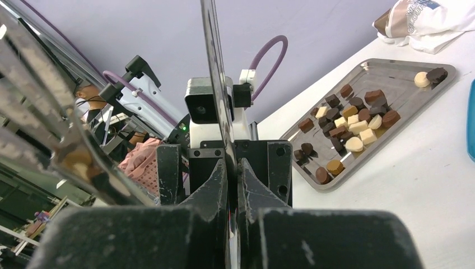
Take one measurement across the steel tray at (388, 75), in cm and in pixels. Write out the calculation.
Actual size ≈ 34.6 cm
Edge pixels: (298, 171), (417, 62)
Size in the image = sqrt((417 - 298)^2 + (171 - 62)^2) = 161 px
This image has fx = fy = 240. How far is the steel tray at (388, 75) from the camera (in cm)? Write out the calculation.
Depth = focal length * actual size / size in the image = 240 * 34.6 / 161 = 51.6 cm
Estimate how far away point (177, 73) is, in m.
0.801
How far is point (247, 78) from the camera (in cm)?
22.6
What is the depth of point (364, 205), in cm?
40.1
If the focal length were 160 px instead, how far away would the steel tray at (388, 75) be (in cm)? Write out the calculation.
Depth = focal length * actual size / size in the image = 160 * 34.6 / 161 = 34.4 cm
